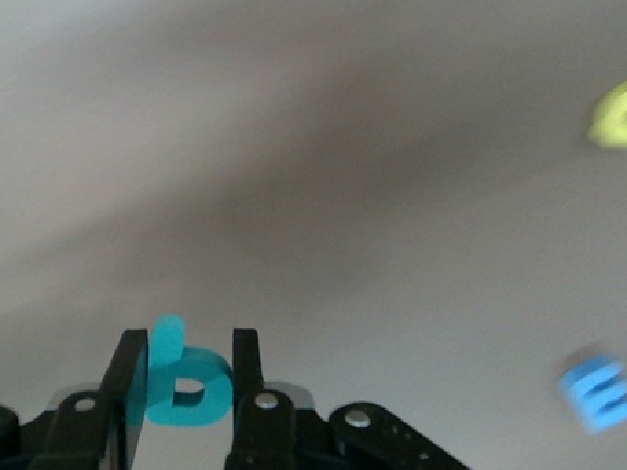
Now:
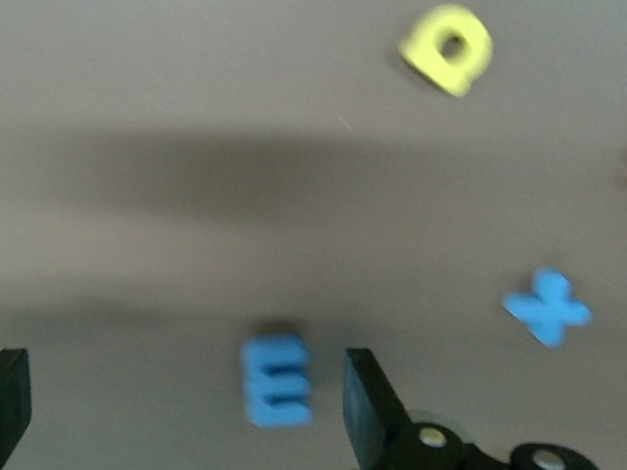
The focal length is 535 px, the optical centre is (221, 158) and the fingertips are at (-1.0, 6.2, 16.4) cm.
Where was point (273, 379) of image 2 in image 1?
[595, 396]
